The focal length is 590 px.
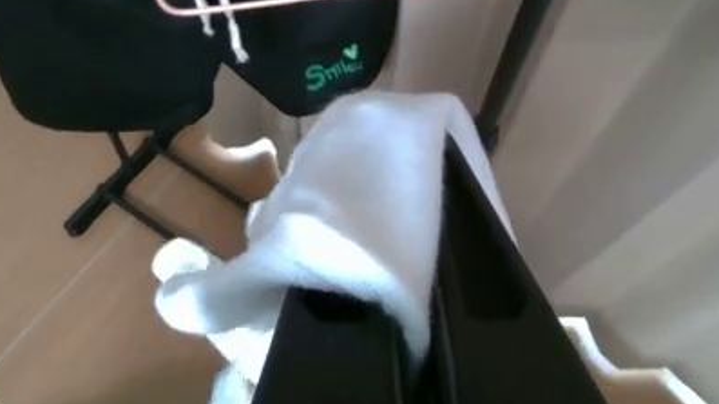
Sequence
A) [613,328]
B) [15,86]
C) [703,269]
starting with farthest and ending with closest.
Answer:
[613,328] > [703,269] > [15,86]

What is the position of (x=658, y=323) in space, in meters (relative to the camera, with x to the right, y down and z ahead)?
(0.545, 0.220, 1.100)

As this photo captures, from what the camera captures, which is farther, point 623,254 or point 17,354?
point 17,354

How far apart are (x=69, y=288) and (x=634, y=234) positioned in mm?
1154

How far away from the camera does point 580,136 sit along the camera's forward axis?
0.891m

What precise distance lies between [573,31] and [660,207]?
12.38 inches

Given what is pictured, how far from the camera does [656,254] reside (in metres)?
0.960

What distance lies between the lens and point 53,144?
147.1 centimetres

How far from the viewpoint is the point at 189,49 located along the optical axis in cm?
72.6

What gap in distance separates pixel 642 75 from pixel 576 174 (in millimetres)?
257

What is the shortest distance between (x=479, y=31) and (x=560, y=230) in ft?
1.382

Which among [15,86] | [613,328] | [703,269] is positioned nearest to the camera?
[15,86]

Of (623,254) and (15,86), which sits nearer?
(15,86)

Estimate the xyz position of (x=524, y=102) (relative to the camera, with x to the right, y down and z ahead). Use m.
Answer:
(0.227, -0.138, 0.813)

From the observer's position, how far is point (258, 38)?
2.373 ft

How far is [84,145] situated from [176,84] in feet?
2.821

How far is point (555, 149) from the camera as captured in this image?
3.052 feet

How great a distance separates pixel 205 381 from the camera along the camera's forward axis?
49.34 inches

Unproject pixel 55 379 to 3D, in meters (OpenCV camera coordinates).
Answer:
(-0.636, 0.370, 1.241)

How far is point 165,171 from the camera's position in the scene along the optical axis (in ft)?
4.784

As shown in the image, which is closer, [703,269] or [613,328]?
[703,269]

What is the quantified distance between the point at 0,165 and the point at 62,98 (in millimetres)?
899

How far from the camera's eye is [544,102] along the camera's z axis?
79.8 centimetres
